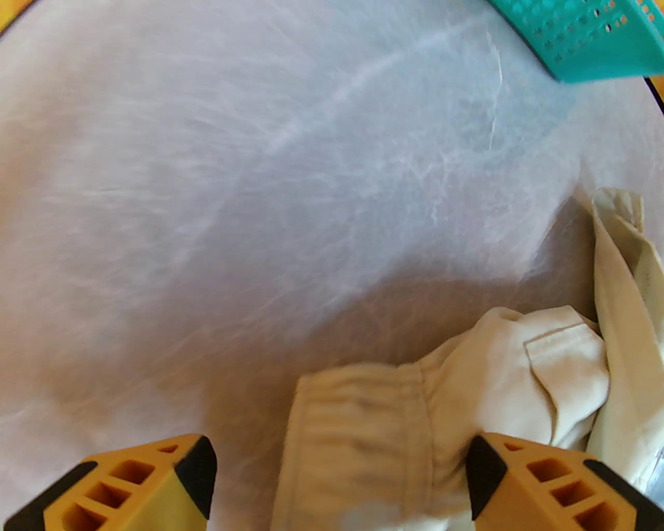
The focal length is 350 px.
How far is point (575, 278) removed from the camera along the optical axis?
166 mm

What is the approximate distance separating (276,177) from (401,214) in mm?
52

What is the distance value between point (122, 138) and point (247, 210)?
6.4 centimetres

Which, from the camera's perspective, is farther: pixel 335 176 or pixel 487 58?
pixel 487 58

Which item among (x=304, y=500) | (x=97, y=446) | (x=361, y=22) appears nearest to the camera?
(x=304, y=500)

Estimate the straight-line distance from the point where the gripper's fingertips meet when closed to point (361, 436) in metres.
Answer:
0.016

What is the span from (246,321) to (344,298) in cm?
3.8

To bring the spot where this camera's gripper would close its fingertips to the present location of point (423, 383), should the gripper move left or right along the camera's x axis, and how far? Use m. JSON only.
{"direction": "right", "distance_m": 0.037}

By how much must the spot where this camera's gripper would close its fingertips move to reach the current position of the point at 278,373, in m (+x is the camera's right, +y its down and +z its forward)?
(-0.015, -0.009, 0.035)

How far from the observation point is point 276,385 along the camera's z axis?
0.416ft

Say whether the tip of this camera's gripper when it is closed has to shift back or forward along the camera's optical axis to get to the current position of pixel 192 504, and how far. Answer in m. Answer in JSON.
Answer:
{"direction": "back", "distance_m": 0.022}

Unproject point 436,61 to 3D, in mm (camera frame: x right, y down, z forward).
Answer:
(53, -110, 145)

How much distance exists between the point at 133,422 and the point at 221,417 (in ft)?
0.128

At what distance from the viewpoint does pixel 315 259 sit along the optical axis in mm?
131

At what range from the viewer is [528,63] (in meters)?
0.163

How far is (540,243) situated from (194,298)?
6.56 inches

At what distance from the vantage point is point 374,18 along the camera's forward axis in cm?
13.8

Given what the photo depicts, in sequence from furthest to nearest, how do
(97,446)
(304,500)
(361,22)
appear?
(361,22), (97,446), (304,500)

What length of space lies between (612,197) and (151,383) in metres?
0.259

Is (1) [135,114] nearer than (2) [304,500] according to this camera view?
No

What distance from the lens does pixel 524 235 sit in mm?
155

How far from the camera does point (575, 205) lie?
0.167m

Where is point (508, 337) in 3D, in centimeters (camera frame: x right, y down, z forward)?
(6.1, 2.1, 10.8)

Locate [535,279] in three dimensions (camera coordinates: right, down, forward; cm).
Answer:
(10.5, 0.1, 15.7)

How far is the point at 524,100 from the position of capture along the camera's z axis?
0.160 metres

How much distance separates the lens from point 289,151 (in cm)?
12.9

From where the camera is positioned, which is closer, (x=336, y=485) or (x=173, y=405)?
(x=336, y=485)
